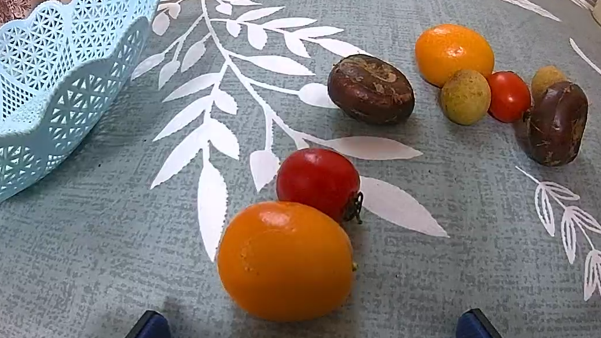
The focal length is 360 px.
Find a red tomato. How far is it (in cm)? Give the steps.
Location: (318, 179)
Endpoints: (280, 165), (362, 197)
Apparent size = √((362 − 280)² + (197 − 165)²) = 88 px
Real size ≈ 3.0 cm
Depth = focal length × real size / apparent size = 360 × 3.0 / 88 = 12.3 cm
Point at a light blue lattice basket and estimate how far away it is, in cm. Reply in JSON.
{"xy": [24, 102], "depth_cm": 18.9}
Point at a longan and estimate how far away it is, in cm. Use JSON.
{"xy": [464, 96], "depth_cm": 14.9}
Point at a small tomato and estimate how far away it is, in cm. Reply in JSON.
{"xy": [509, 95], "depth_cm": 15.1}
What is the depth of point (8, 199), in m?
0.146
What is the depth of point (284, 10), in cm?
24.0
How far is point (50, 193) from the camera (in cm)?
14.9
